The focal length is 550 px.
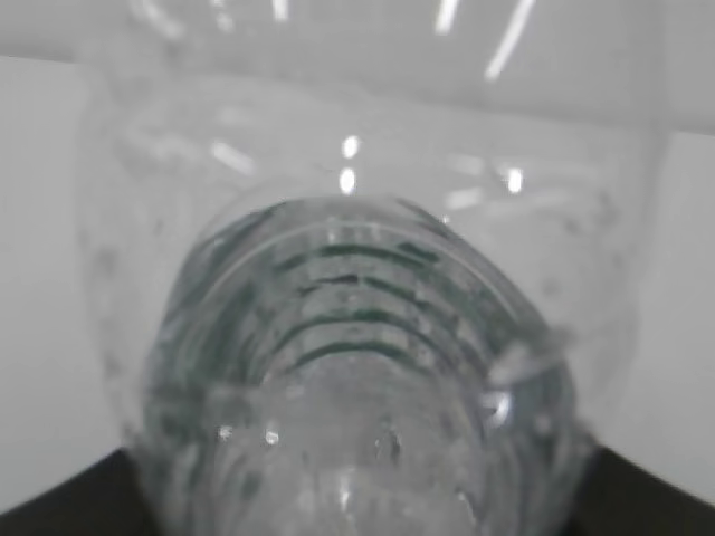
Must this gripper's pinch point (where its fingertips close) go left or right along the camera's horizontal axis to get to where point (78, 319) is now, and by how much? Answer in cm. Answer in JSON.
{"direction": "left", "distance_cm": 9.9}

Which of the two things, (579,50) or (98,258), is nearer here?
(98,258)

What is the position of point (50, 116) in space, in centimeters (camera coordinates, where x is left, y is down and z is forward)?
(17.4, -7.4, 31.2)

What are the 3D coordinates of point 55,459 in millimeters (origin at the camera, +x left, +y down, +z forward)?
(83, 58, 151)

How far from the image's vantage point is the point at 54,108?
0.319 meters

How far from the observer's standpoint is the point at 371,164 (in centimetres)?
30.6

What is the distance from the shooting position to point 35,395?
171 mm

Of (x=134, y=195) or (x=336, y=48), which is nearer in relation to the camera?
(x=134, y=195)

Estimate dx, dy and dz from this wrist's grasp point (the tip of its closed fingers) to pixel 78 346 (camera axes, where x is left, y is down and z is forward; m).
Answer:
(0.094, 0.008, 0.066)

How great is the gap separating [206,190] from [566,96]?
235 mm

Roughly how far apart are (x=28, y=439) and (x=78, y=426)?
1.3 centimetres

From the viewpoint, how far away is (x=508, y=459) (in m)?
0.079

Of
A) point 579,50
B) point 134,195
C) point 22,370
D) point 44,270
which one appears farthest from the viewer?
point 579,50

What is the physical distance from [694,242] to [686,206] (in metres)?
0.032

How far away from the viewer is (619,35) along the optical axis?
335mm

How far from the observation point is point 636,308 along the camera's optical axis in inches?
8.61

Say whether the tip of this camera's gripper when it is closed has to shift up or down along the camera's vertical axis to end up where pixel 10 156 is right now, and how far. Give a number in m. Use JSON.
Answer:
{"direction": "up", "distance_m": 0.071}

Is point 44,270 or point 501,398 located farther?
point 44,270

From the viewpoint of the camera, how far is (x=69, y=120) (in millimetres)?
310

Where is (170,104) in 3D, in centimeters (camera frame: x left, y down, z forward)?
(11.5, -8.7, 33.3)

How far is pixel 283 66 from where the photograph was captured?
1.152ft

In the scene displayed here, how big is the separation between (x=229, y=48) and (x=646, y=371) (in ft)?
0.965

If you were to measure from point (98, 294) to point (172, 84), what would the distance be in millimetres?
182

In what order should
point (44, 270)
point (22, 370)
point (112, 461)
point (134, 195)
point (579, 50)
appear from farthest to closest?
point (579, 50) > point (134, 195) > point (44, 270) > point (22, 370) > point (112, 461)

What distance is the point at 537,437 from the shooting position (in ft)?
0.264

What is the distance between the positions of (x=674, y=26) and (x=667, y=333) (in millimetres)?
217

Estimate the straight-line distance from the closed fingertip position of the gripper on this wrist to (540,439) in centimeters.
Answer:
4.9
